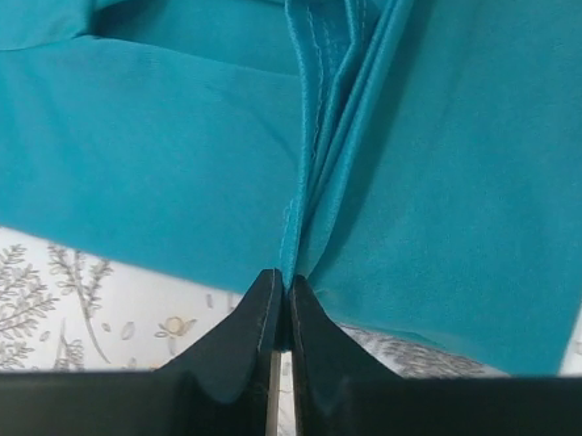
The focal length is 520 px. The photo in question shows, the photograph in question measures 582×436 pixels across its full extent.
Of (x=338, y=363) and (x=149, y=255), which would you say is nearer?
(x=338, y=363)

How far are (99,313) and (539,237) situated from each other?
0.633ft

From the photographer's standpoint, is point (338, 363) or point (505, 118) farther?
point (505, 118)

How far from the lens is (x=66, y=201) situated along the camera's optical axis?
239 millimetres

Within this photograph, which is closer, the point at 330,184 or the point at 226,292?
the point at 330,184

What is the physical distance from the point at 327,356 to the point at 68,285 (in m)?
0.20

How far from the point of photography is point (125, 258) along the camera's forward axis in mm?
235

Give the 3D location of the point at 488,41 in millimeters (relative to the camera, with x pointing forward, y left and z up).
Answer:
(197, -76, 68)

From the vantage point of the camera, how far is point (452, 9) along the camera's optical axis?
0.642ft

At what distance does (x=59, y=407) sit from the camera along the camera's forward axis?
0.03m

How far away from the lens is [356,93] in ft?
0.53

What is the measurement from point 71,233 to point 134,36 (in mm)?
97

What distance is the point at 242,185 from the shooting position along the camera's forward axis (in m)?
0.22

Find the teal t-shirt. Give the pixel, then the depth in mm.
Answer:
(495,125), 195 mm

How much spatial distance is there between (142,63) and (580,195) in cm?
18.4

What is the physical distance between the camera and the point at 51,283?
9.72 inches

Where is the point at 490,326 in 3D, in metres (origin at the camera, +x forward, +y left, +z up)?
(0.190, -0.074, -0.040)

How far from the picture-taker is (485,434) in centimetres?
3.1
